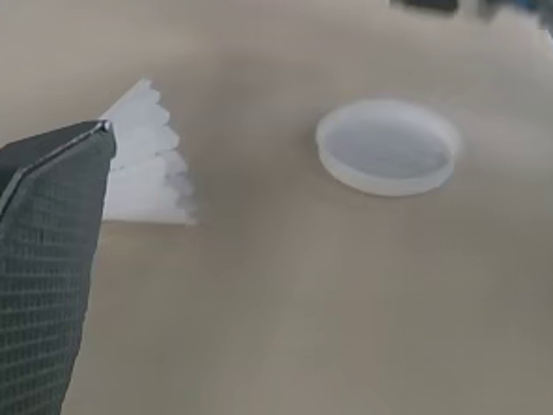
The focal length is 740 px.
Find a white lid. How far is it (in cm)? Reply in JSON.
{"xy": [389, 148], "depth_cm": 37.0}
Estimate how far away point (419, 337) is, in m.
0.27
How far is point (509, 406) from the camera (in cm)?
24.4
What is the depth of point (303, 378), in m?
0.25
